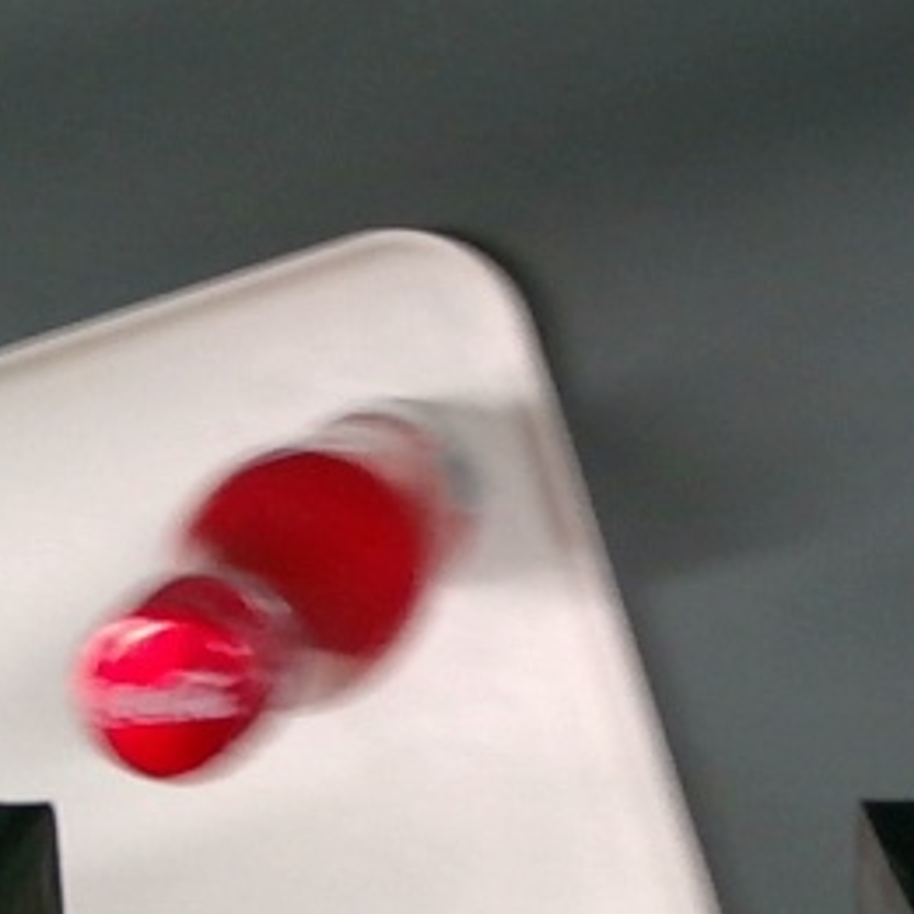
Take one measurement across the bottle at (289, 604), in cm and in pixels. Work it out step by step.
Physical size ≈ 4.4 cm
Edge pixels: (192, 507), (358, 673)
Size in the image = √((358 − 192)² + (673 − 507)²) = 235 px
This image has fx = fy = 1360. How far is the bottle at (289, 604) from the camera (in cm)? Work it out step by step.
Distance from the camera = focal length × physical size / size in the image = 1360 × 4.4 / 235 = 25.5 cm
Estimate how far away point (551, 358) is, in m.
0.362
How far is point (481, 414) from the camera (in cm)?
36.1
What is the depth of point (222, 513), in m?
0.251
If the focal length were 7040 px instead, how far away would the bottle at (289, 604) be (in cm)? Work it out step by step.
Distance from the camera = focal length × physical size / size in the image = 7040 × 4.4 / 235 = 131.8 cm
